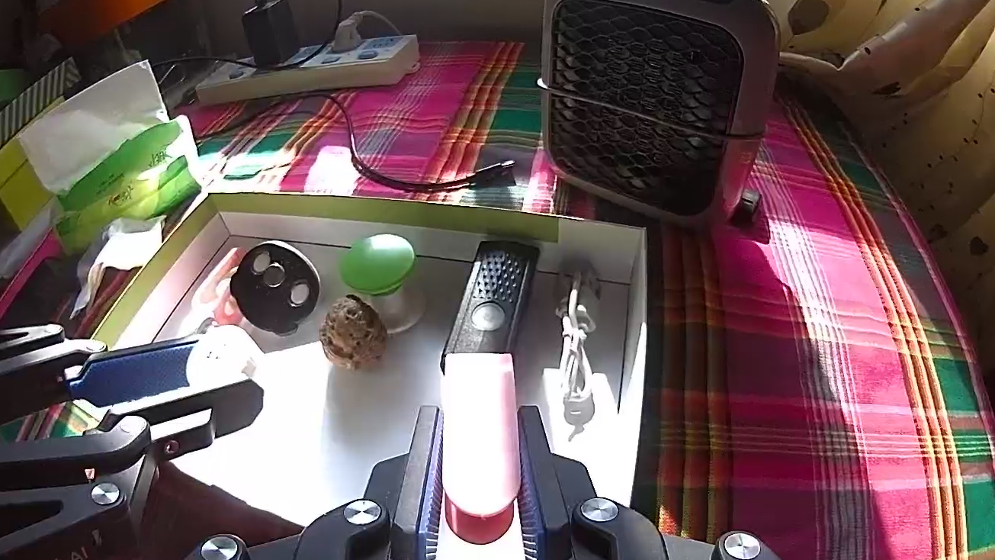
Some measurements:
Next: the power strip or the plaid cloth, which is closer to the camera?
The plaid cloth

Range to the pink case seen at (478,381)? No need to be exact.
Around 12 cm

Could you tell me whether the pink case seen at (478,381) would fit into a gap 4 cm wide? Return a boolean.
True

